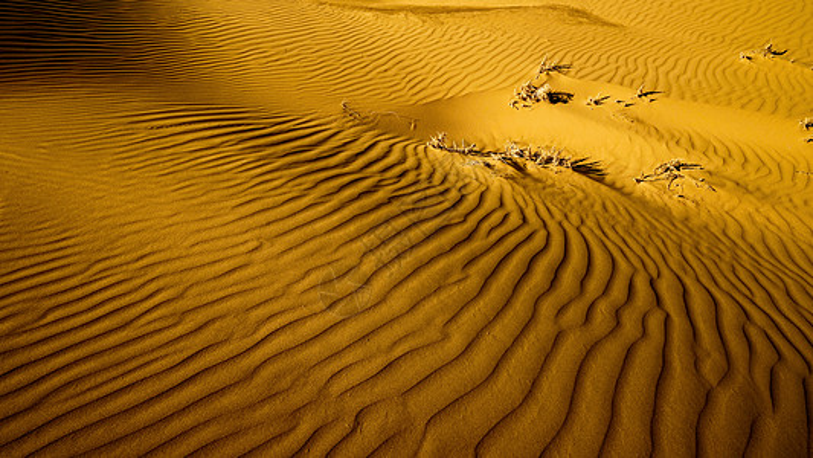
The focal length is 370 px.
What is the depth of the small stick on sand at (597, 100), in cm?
560.2
